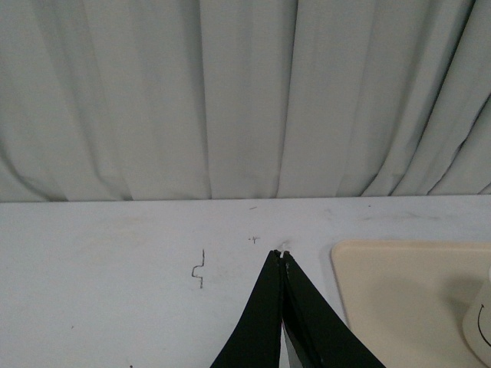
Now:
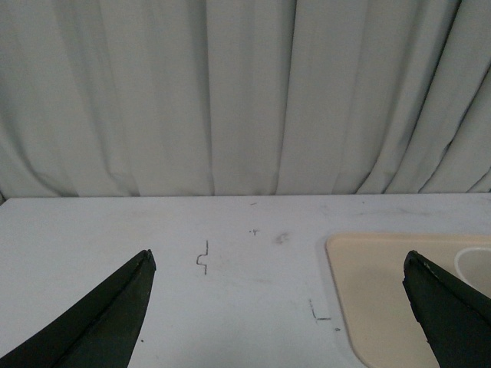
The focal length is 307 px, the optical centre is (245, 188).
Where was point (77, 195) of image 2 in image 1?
[66, 199]
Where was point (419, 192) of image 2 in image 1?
[428, 193]
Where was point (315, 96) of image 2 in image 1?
[319, 93]
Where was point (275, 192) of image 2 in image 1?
[276, 195]
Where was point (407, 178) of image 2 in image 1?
[416, 180]
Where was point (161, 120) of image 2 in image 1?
[153, 121]
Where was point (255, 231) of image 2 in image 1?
[254, 238]
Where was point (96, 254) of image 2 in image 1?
[84, 266]
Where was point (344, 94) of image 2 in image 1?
[351, 91]
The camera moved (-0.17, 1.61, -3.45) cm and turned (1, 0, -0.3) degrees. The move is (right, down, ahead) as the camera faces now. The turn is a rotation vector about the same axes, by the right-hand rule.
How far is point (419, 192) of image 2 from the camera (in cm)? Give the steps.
Same point in image 1: (428, 193)
Lens distortion: small
Corrected for the turn = (428, 193) rotated by (-1, 0, 0.3) degrees = (428, 199)
Parallax in x = 428 - 419 = 9 px, too small to triangulate
Estimated depth ≈ 62.3 cm
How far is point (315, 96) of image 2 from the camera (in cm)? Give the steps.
Same point in image 1: (319, 93)
Lens distortion: small
Corrected for the turn = (319, 93) rotated by (-1, 0, 0.3) degrees = (319, 99)
Parallax in x = 319 - 315 = 4 px, too small to triangulate
Estimated depth ≈ 47.2 cm
